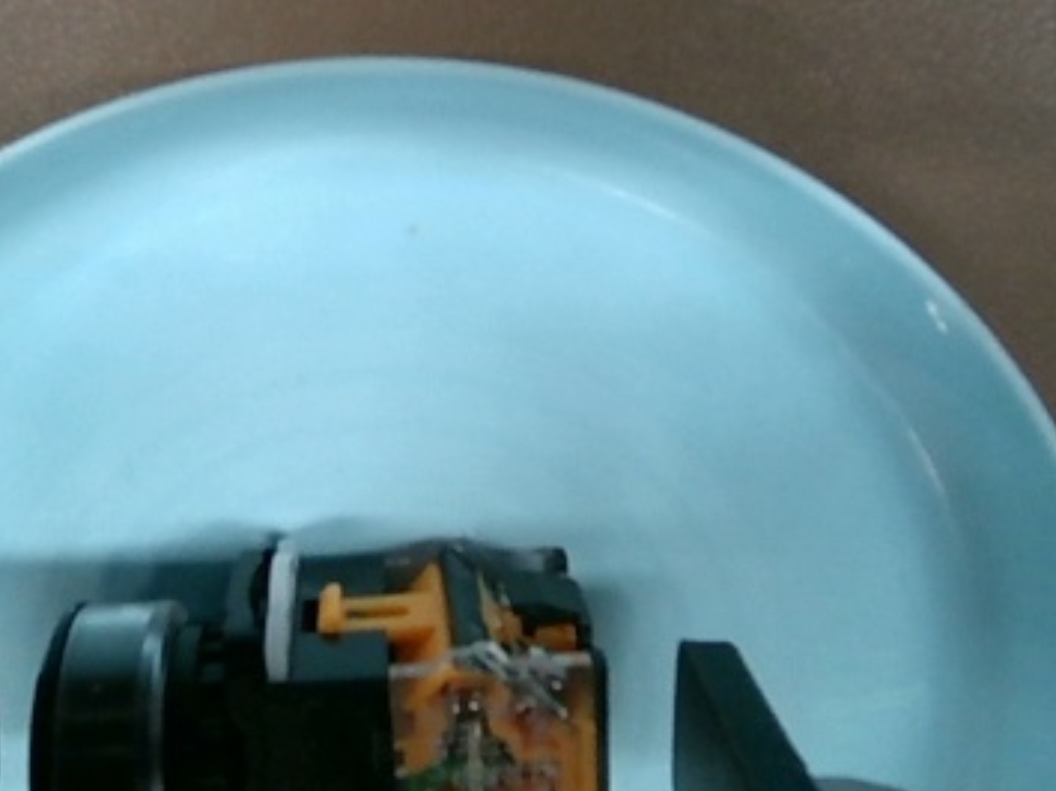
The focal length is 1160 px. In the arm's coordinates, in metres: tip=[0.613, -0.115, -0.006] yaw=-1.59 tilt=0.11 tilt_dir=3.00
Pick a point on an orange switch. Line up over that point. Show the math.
Orange switch: at (335, 717)
Going straight down, the gripper lands at: (333, 703)
Offset right in the image ≈ 0.003 m
Offset up in the image ≈ 0.016 m
Image right, in the arm's axes = (cos(yaw), sin(yaw)) = (cos(-1.59), sin(-1.59)) = (-0.019, -1.000)
Image up, in the arm's axes = (-sin(yaw), cos(yaw)) = (1.000, -0.019)
Move = offset right × image right + offset up × image up = 0.003 × (-0.019, -1.000) + 0.016 × (1.000, -0.019) = (0.016, -0.003) m
New position = tip + move = (0.613, -0.115) + (0.016, -0.003) = (0.629, -0.118) m
Distance to move = √(0.016² + (-0.003)²) = 0.016 m
Already lined up (within 0.02 m)? 0.016 < 0.02, so yes
